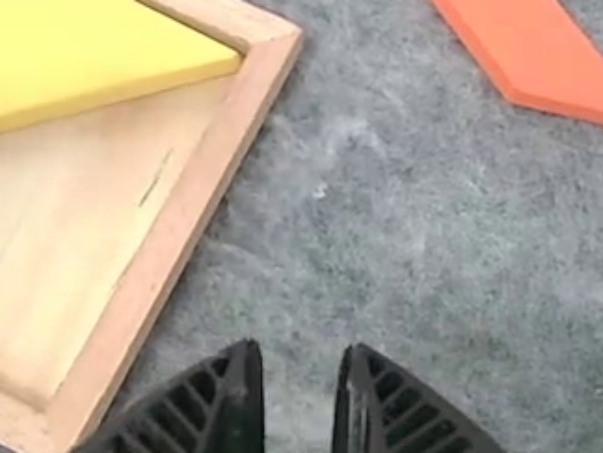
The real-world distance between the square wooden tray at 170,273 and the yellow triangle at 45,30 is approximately 0.071 m.
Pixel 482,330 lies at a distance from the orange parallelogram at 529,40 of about 0.078 m.
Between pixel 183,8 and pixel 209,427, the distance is 0.138 m.
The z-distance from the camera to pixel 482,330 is 0.204 m.
